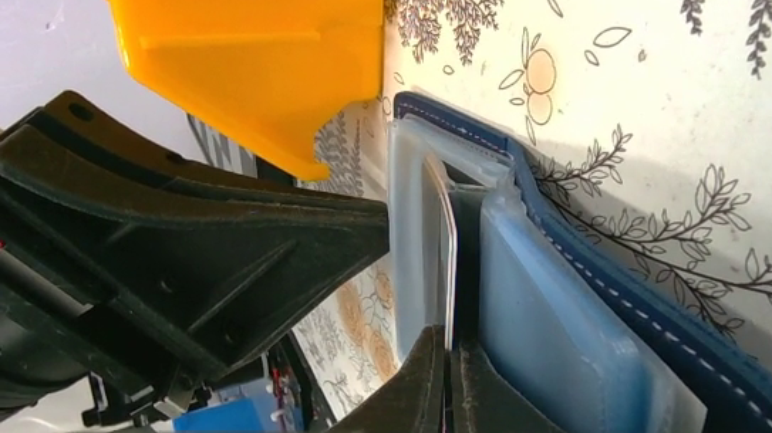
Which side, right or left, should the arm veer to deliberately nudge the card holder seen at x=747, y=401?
Right.

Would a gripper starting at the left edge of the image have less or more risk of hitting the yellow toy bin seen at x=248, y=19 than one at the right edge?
More.

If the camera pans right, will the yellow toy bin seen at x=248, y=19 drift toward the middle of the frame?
No.

